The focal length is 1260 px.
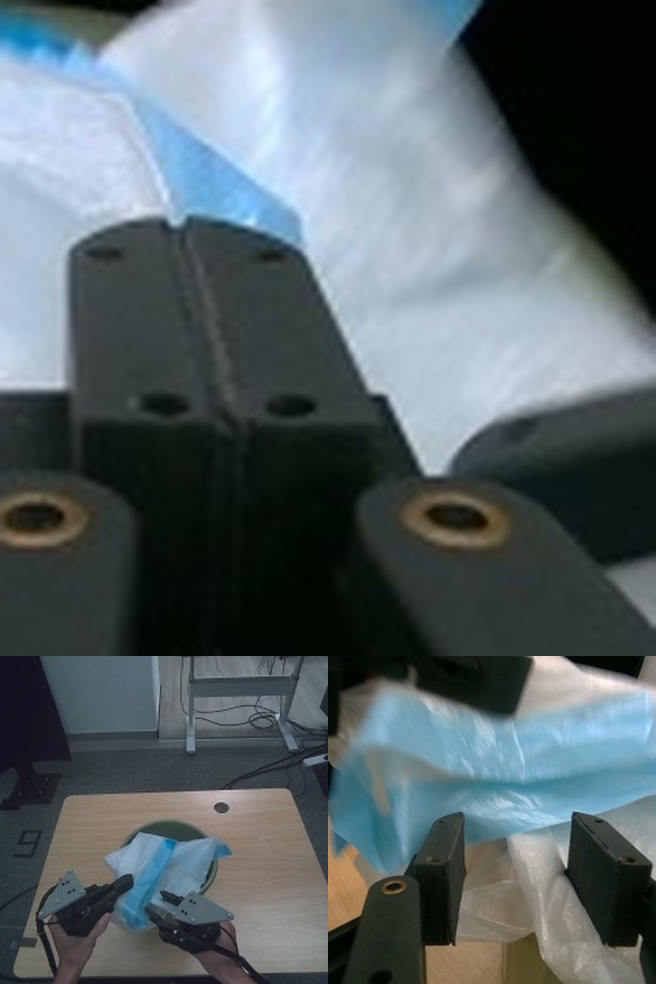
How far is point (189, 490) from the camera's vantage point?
3.35 inches

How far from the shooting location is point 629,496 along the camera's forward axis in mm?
162

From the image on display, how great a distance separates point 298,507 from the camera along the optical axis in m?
0.087

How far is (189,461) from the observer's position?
0.279 ft
